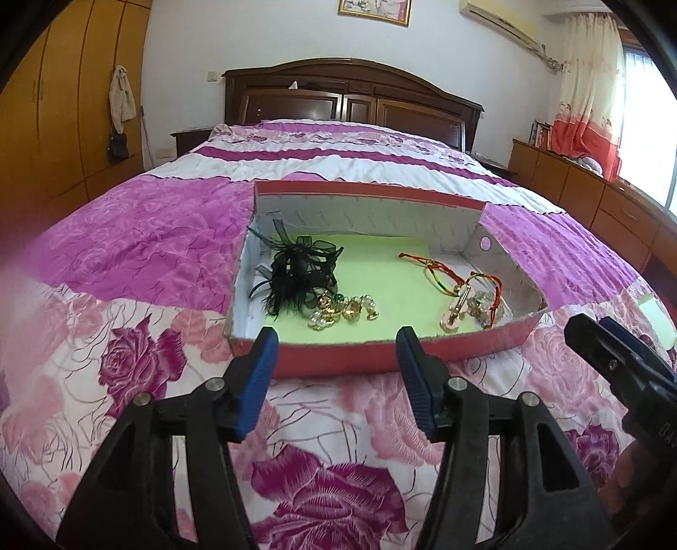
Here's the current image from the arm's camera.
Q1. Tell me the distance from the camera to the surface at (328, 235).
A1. 0.29 m

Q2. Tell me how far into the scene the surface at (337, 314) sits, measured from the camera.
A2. 0.22 m

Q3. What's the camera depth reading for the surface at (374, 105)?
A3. 1.61 m

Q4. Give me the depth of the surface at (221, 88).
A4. 1.52 m

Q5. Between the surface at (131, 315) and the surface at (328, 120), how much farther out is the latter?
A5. 1.44 m

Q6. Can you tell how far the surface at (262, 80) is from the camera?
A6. 1.49 m

